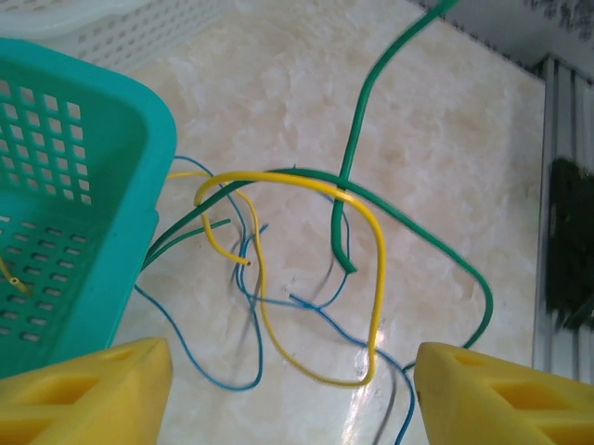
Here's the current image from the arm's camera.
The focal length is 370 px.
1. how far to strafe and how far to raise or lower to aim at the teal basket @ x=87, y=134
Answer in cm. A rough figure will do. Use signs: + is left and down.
(11, -3)
